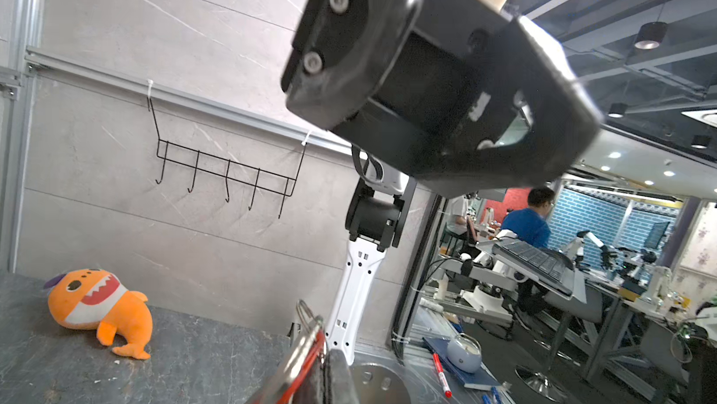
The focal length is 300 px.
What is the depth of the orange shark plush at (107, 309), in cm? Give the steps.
Physical size ~ 21.7 cm
Edges: (50, 280), (151, 333)
Apparent size = sqrt((151 - 50)**2 + (333 - 280)**2) = 114 px
Distance from the camera = focal length * physical size / apparent size = 300 * 21.7 / 114 = 57.1 cm
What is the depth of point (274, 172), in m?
0.75
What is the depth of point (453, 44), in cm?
11.5
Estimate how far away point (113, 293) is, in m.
0.60
